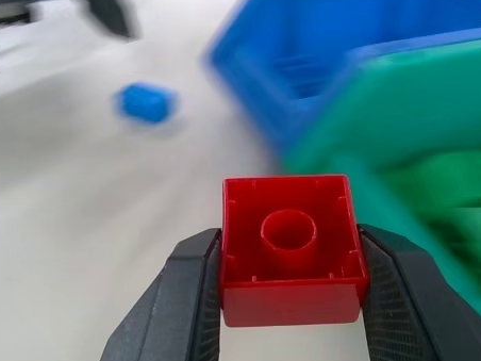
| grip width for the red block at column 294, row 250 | 3.0 centimetres |
